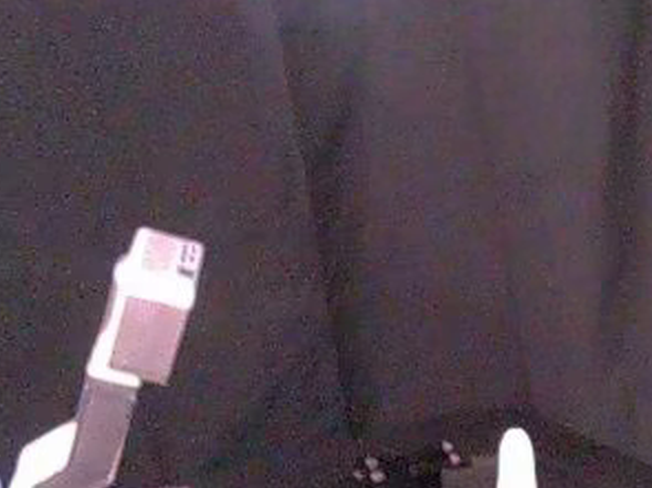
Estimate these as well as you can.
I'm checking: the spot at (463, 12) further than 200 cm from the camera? No
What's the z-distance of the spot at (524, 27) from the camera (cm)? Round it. 82 cm
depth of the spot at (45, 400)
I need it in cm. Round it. 81 cm
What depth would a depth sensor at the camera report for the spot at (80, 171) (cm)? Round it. 78 cm
